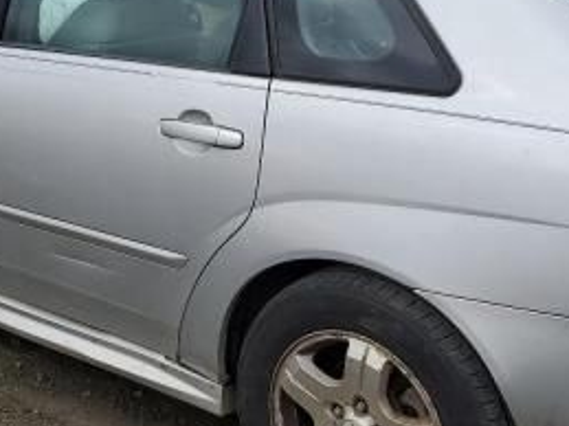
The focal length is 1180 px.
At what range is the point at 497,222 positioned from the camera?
7.82 ft

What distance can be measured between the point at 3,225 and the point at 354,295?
1.22 meters

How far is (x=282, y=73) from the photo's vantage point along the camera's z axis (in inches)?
108

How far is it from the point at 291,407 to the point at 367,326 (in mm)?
408

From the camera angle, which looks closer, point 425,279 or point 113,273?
point 425,279

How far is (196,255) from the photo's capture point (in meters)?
2.89

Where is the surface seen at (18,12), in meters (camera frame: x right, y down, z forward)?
(-0.76, -0.57, 3.34)

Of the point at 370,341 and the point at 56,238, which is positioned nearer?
the point at 370,341

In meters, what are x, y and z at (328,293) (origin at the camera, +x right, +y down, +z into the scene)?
(0.10, 0.18, 2.64)

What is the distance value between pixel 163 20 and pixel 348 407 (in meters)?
1.10

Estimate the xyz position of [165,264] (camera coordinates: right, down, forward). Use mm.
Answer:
(-299, 130, 2966)

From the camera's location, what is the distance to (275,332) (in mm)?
2775

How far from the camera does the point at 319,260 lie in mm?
2673

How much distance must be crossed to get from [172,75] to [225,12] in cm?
20

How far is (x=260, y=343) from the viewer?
111 inches

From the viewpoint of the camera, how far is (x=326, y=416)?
9.06 ft

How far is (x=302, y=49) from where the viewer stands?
2742 millimetres

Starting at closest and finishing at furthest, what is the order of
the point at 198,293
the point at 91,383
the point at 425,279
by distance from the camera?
the point at 425,279 → the point at 198,293 → the point at 91,383

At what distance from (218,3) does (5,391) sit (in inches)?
58.1

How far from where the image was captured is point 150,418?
3547mm

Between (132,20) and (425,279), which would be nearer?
(425,279)

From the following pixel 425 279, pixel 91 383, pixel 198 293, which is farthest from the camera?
pixel 91 383

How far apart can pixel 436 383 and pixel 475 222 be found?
36 centimetres
